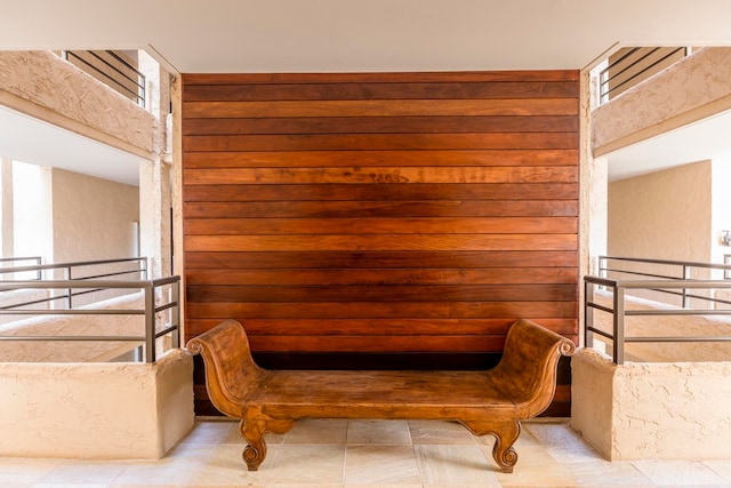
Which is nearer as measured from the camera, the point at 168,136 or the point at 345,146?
the point at 345,146

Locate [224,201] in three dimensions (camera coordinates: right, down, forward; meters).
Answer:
(-0.97, -0.29, 2.67)

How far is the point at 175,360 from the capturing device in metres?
2.40

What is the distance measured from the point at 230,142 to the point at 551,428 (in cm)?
288

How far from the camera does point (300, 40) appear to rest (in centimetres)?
224

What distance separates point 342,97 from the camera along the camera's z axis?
105 inches

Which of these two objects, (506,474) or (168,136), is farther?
(168,136)

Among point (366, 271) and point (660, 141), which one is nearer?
point (366, 271)

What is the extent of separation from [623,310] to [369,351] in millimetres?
1548

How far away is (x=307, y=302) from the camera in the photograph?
2.68 m

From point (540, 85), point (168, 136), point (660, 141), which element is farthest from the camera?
point (168, 136)

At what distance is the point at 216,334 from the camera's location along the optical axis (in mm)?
2225

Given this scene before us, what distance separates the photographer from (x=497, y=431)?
6.73 ft

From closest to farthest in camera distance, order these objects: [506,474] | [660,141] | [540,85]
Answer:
[506,474] → [540,85] → [660,141]

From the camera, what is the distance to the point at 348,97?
2.66 metres

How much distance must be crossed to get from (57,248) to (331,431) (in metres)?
5.84

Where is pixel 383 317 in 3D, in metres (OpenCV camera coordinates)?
(0.12, 0.50, 2.67)

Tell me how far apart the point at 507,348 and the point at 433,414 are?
0.80m

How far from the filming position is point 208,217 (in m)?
2.68

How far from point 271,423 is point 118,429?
91 centimetres

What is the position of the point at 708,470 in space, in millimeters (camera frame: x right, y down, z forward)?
(1831, 1206, 2068)

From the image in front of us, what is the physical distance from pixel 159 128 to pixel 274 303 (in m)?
4.18

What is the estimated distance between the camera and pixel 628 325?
14.1 feet
